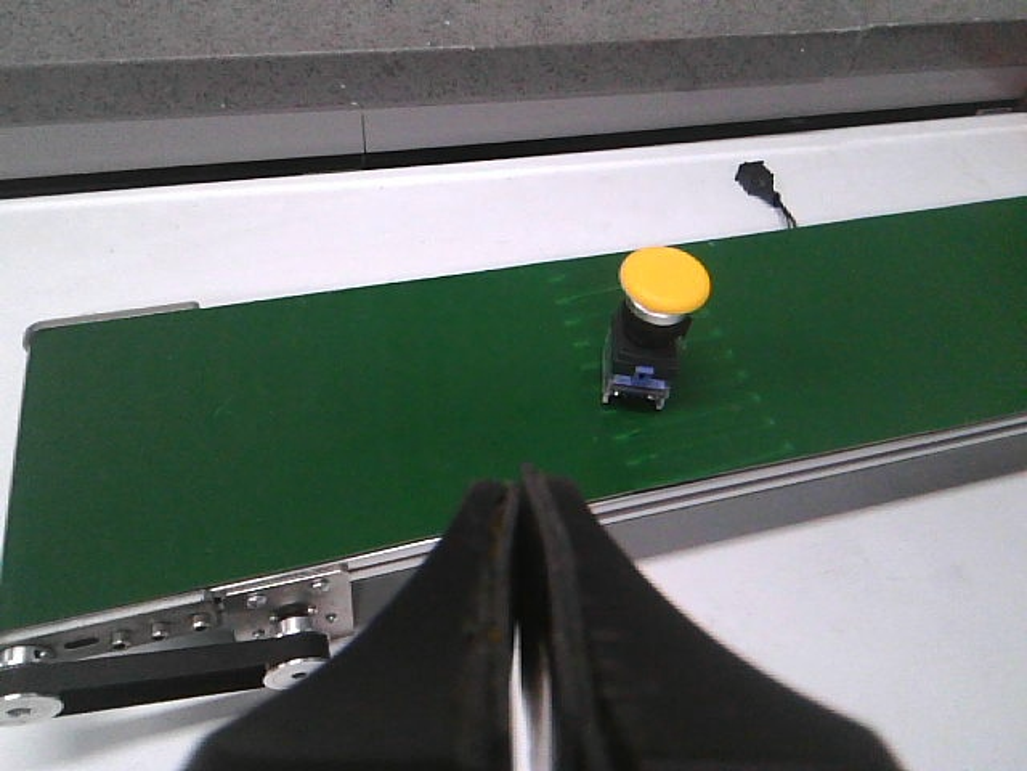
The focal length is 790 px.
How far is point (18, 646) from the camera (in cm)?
28.4
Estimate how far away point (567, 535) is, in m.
0.094
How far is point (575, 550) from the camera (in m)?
0.090
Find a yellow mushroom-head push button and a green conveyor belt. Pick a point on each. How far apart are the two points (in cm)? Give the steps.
Yellow mushroom-head push button: pixel (665, 281), depth ≈ 32.9 cm
Green conveyor belt: pixel (201, 448), depth ≈ 34.2 cm
Difference in the image plane ≈ 21.1 cm
Depth difference = 34.2 - 32.9 = 1.3 cm
Straight-line distance = sqrt(difference in the image plane^2 + depth difference^2) = sqrt(21.1^2 + 1.3^2) = 21.1 cm
